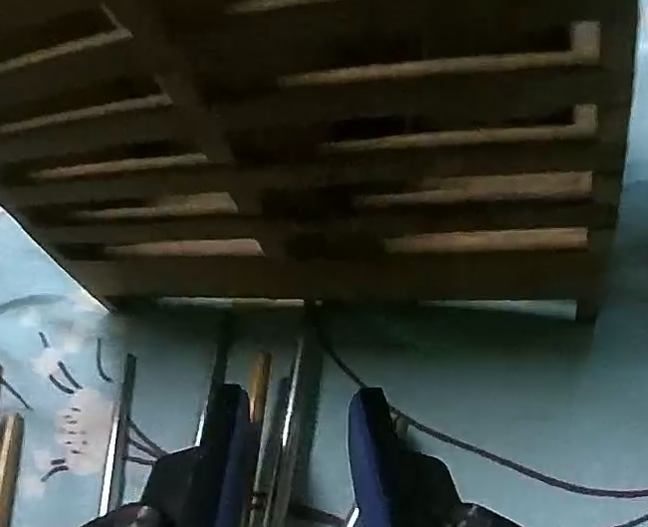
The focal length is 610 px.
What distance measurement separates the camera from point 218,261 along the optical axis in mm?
141

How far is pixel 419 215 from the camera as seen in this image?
11.8cm

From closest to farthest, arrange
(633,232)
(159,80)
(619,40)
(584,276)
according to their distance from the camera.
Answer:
(619,40) → (159,80) → (584,276) → (633,232)

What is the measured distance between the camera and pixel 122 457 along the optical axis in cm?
15.1

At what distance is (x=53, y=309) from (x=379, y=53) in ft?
0.484

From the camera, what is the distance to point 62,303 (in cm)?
18.8

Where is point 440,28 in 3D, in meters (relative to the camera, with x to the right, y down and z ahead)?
(0.017, -0.033, 0.081)

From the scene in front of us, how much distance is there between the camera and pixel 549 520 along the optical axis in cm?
11.4

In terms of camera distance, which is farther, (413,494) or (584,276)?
(584,276)

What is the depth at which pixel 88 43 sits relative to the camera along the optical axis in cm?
9.2

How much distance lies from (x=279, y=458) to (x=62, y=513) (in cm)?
6.4

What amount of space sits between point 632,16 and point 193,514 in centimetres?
9.8

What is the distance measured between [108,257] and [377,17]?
9.9 cm

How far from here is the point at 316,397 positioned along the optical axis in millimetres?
146

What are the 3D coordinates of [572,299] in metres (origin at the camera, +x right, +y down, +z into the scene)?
(0.056, 0.008, 0.129)

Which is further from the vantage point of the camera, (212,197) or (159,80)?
(212,197)

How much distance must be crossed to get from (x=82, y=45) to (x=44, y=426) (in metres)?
0.118

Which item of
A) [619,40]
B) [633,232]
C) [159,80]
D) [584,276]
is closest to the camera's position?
[619,40]

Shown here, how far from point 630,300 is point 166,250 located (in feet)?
0.368

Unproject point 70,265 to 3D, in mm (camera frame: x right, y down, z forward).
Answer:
(-69, 1, 159)

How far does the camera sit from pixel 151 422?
156 mm

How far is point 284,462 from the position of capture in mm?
138

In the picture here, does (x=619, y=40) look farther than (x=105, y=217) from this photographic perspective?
No
